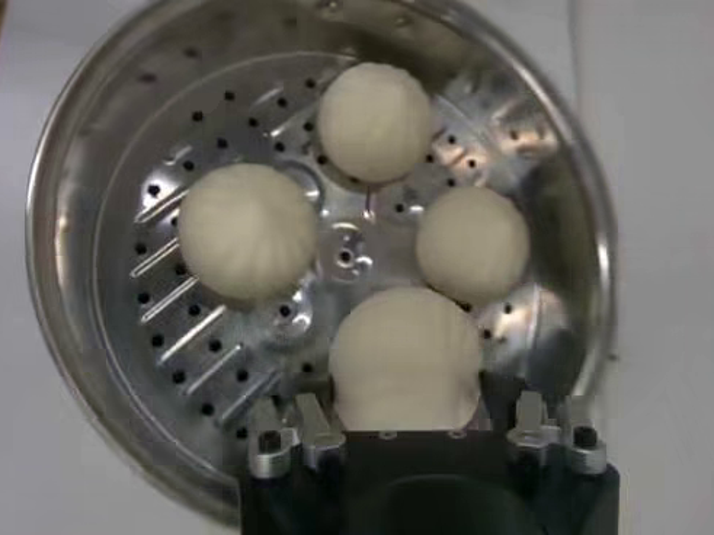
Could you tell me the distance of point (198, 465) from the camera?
0.24 meters

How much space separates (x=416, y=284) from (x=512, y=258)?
0.208ft

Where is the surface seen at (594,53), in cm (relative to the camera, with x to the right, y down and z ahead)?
(29.3, -26.5, 57.4)

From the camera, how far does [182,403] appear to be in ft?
0.87

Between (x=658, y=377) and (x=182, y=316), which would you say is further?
(x=658, y=377)

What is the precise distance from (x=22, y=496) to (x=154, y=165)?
272 millimetres

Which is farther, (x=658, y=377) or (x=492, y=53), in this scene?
(x=658, y=377)

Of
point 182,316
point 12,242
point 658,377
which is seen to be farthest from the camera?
point 658,377

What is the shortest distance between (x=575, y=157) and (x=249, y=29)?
21.4 centimetres

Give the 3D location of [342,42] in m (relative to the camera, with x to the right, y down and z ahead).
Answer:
(-0.009, -0.150, 0.323)

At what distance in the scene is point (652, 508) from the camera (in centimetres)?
42.4

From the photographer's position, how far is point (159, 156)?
292 millimetres

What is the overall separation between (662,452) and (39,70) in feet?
2.21

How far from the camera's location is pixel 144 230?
0.919ft

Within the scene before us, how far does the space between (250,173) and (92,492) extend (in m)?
0.29

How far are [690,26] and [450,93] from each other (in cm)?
37.1

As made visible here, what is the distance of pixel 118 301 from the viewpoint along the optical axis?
26.6 centimetres

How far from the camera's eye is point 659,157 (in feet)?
1.57

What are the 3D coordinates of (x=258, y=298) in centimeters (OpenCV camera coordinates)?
(-5.5, 1.8, 27.1)

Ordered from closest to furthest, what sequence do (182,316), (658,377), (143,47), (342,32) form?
(143,47) → (182,316) → (342,32) → (658,377)

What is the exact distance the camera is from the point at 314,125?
0.32 m

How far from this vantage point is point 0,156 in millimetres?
419

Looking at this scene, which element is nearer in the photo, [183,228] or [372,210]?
[183,228]
